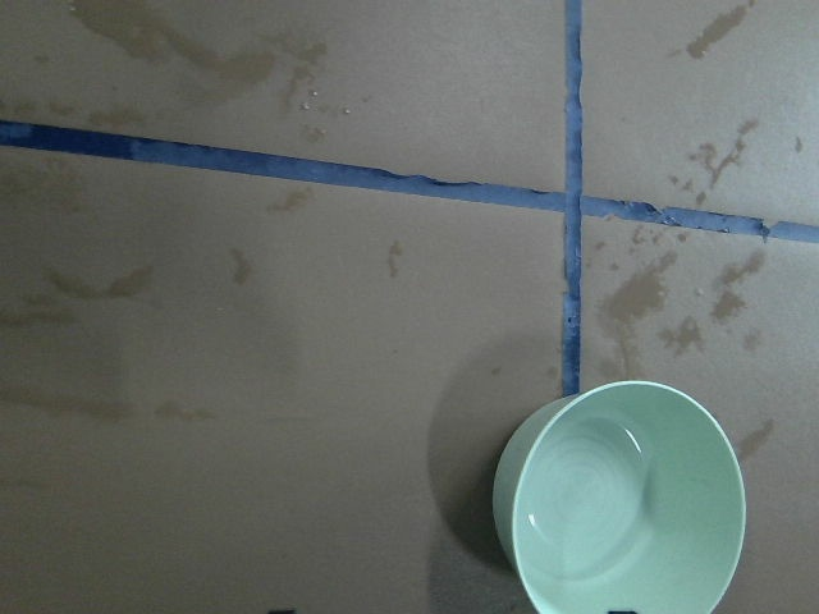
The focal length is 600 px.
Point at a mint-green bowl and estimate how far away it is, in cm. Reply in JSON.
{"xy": [618, 498], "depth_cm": 30.2}
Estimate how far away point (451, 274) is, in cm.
28.8
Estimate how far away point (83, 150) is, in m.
0.243
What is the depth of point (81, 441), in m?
0.238
